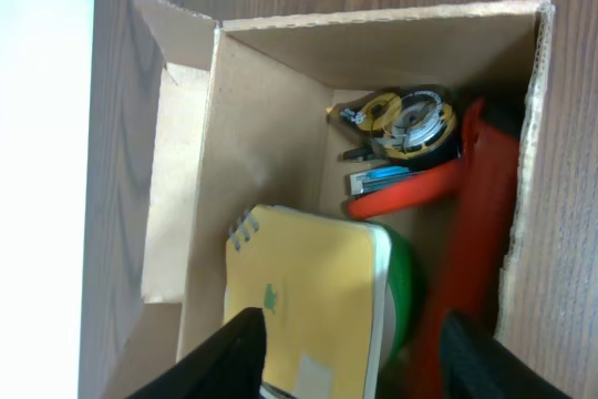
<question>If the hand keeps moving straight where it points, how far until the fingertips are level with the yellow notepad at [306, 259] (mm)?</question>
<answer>Around 47 mm.</answer>
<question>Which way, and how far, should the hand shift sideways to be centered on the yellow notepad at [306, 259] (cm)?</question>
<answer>Left 1.7 cm.</answer>
